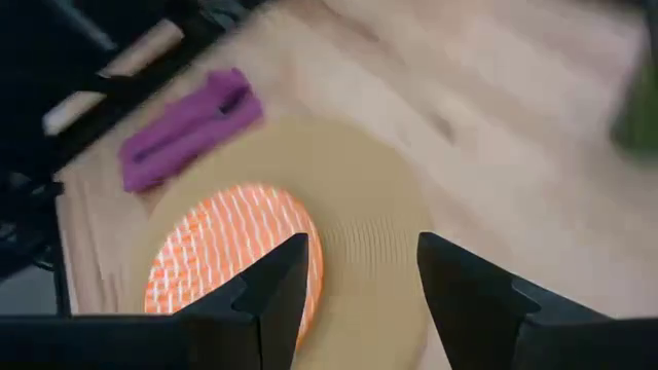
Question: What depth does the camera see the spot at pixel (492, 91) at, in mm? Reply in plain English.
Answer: From where the picture was taken, the spot at pixel (492, 91) is about 363 mm away.

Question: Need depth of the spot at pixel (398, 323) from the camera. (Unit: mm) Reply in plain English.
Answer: From where the picture was taken, the spot at pixel (398, 323) is about 294 mm away.

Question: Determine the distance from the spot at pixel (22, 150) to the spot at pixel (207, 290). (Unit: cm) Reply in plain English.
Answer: The distance of the spot at pixel (22, 150) from the spot at pixel (207, 290) is about 44.3 cm.

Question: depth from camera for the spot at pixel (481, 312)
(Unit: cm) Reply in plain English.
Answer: The range from the camera to the spot at pixel (481, 312) is 6.9 cm.

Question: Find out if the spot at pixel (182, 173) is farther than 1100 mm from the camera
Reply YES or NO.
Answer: NO

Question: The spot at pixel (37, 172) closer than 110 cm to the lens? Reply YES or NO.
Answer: YES

